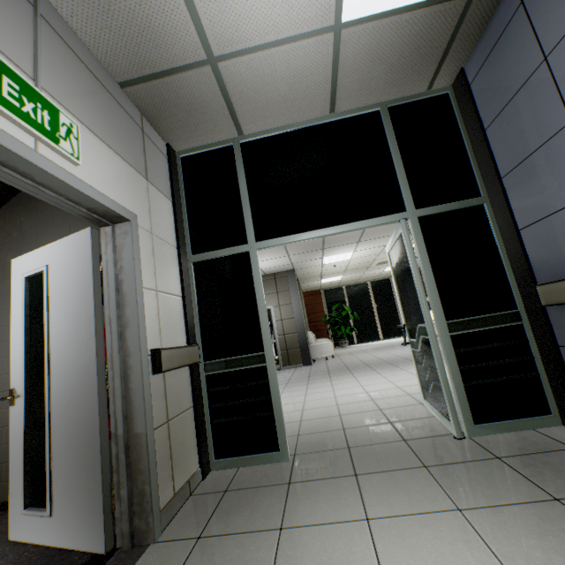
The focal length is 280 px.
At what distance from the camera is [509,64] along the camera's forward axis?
7.16ft

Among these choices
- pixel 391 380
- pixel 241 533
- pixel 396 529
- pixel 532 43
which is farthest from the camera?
pixel 391 380

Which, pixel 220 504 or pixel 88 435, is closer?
pixel 88 435

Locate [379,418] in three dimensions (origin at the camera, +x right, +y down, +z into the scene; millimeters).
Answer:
(1098, 1539, 3209)

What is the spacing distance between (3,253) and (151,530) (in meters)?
3.26

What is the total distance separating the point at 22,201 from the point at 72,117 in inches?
88.7

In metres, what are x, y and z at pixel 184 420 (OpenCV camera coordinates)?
(-0.81, 1.15, 2.36)

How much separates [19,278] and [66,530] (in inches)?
73.0

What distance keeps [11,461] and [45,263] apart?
1.48m

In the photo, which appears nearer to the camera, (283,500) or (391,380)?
(283,500)

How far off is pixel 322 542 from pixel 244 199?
276 cm

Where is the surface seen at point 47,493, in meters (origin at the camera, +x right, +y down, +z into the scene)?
(-1.57, 1.41, 1.89)

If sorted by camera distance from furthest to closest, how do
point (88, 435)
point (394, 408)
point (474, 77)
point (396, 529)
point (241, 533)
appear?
point (394, 408) > point (474, 77) > point (88, 435) > point (241, 533) > point (396, 529)

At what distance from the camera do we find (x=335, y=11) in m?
2.05

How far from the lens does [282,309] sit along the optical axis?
9695mm

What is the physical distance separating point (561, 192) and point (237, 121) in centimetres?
278

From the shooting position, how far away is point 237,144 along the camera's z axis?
310 cm

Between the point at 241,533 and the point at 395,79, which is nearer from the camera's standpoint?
the point at 241,533

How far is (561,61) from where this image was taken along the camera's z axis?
180 centimetres

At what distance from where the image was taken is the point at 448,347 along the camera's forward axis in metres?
2.50

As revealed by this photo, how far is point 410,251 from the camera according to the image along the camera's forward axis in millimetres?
2664

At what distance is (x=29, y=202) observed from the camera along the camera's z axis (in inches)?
126

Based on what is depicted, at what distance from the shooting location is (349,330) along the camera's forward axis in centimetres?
1547
